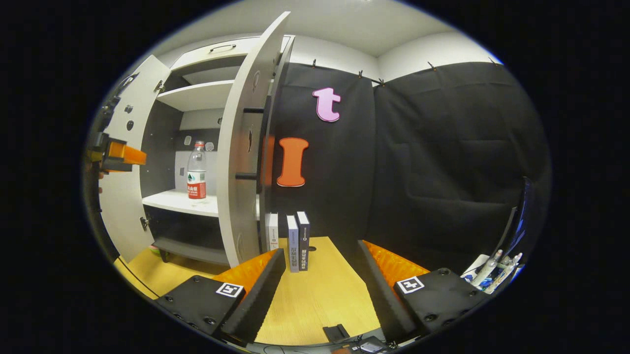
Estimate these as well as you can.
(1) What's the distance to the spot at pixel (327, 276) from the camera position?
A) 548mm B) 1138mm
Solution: A
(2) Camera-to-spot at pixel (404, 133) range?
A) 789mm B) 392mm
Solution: A
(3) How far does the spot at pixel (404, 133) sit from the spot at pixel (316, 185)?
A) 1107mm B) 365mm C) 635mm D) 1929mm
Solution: C
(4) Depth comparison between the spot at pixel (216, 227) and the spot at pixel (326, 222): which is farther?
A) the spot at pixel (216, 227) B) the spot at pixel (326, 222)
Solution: B
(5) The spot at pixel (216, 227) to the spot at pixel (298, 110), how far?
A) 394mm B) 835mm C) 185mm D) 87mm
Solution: B
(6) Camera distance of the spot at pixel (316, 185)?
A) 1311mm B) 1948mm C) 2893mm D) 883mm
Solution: D
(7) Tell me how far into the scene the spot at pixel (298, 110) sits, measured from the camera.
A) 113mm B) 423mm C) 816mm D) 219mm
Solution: C
